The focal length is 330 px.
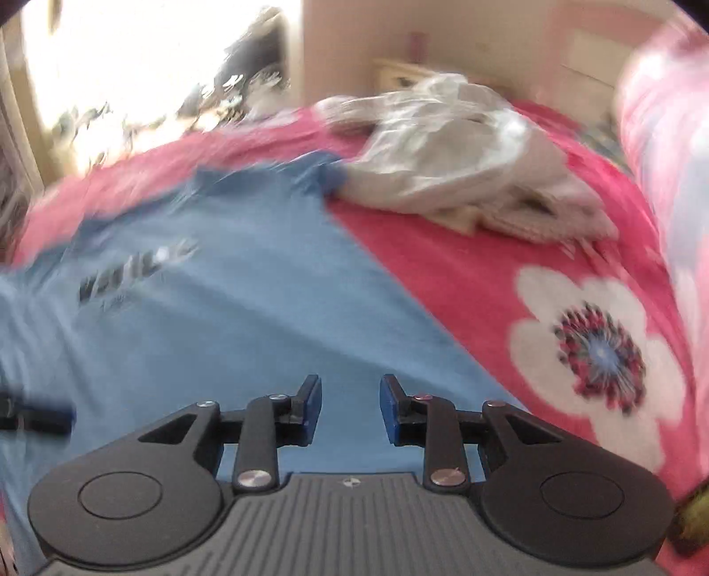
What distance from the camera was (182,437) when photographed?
0.07 m

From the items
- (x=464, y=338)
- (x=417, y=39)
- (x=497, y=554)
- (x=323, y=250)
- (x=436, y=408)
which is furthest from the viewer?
(x=417, y=39)

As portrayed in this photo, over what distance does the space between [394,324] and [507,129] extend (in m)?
0.44

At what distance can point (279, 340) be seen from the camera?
0.844 ft

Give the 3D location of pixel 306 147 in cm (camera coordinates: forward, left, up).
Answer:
(56.2, 8.5, 29.4)

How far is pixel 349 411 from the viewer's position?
220mm

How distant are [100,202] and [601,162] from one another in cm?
112.3

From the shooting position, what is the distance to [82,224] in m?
0.37

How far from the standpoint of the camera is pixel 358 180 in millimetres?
405

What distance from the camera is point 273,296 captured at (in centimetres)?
28.9

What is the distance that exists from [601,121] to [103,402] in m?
1.34

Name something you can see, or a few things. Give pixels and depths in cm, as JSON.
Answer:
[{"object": "pink bedspread", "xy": [479, 266], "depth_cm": 34.2}, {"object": "crumpled white garment", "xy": [457, 164], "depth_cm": 42.5}, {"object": "shirt", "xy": [231, 319], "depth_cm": 27.0}]

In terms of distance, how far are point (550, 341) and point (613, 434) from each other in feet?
0.36

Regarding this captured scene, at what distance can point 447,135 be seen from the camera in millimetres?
445

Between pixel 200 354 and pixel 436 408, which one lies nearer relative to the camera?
pixel 436 408

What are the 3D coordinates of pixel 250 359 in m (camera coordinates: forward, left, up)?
(0.245, 0.079, -0.042)

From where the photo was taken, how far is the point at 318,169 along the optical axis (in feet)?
1.34

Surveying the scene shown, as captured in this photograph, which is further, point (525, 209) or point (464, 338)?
point (525, 209)
